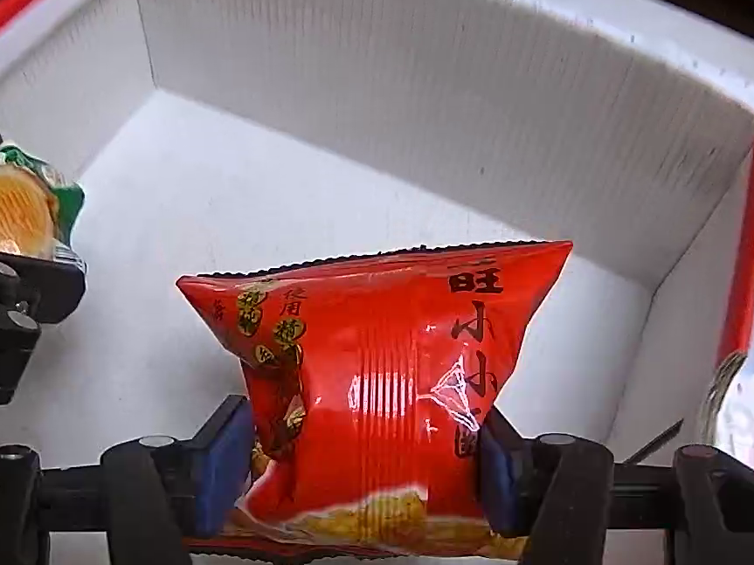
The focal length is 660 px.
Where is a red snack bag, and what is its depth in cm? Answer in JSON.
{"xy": [375, 366], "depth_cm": 12.4}
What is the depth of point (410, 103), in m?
0.269
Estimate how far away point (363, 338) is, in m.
0.126
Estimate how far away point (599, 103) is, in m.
0.223
